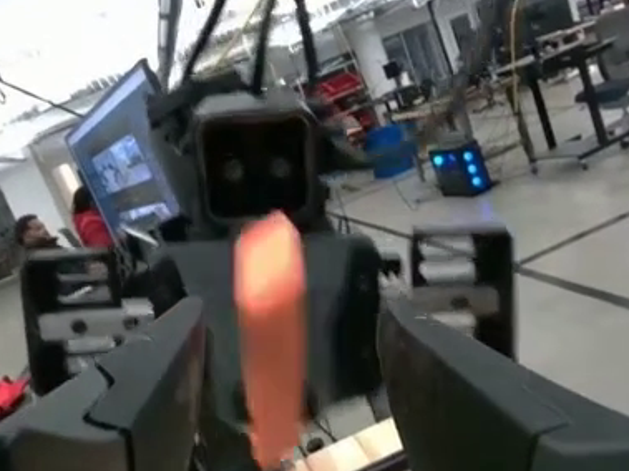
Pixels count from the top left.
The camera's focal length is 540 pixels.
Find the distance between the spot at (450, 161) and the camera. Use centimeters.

499.3 centimeters

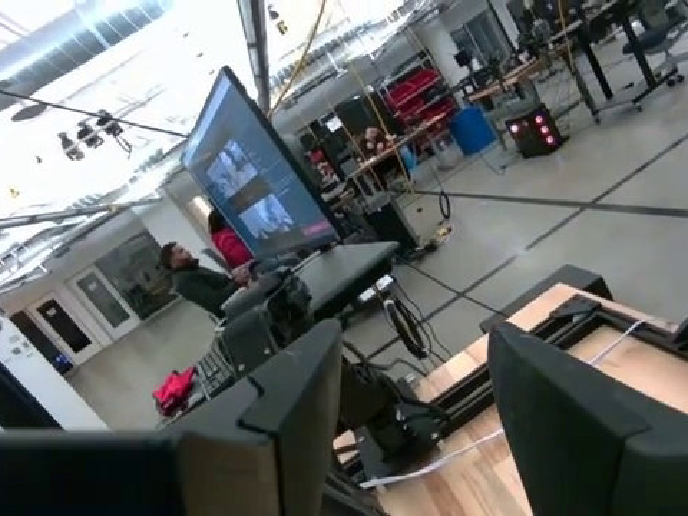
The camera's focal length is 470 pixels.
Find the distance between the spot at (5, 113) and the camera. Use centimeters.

326.8 centimeters

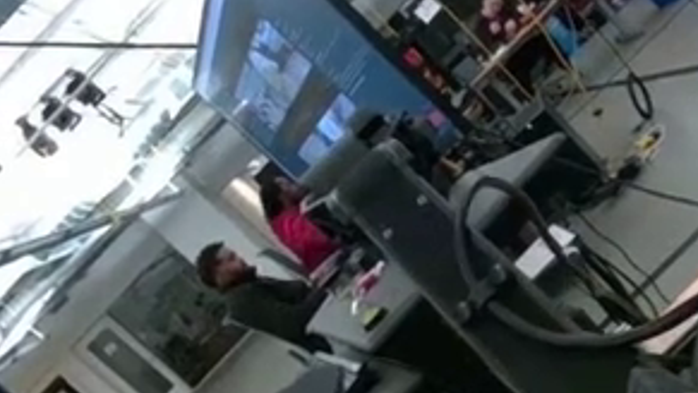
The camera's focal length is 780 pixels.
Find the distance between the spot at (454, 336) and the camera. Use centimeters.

111.2 centimeters

